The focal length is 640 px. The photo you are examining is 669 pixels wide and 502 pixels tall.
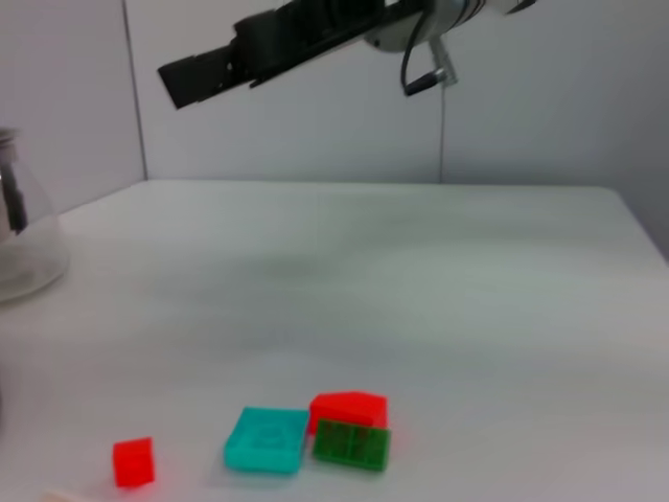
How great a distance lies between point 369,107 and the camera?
2.563ft

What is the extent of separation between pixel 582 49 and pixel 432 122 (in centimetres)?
18.1

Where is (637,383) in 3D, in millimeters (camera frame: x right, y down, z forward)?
(159, 66, 330)

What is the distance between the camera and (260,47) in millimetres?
265

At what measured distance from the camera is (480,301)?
1.424 ft

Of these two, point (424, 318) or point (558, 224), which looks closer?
point (424, 318)

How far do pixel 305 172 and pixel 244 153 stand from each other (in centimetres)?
8.4

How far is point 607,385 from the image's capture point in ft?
1.081

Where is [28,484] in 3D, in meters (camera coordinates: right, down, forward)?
(-0.126, 0.097, 0.270)

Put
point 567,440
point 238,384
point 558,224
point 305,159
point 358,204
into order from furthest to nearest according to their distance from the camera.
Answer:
point 305,159
point 358,204
point 558,224
point 238,384
point 567,440

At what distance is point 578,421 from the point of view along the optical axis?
11.76 inches

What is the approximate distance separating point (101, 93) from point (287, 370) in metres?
0.537

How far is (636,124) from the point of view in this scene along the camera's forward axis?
2.407ft

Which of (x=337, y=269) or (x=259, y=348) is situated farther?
(x=337, y=269)

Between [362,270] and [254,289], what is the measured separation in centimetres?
8.7

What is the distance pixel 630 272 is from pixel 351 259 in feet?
0.694

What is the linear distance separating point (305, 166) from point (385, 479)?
0.596 metres

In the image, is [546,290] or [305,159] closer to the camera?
[546,290]

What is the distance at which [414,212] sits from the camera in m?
0.655

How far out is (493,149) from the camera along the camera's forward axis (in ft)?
2.531

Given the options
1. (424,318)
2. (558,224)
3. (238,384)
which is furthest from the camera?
(558,224)

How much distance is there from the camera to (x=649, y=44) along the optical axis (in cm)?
70.3

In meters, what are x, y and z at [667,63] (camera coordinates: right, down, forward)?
(0.373, -0.211, 0.705)
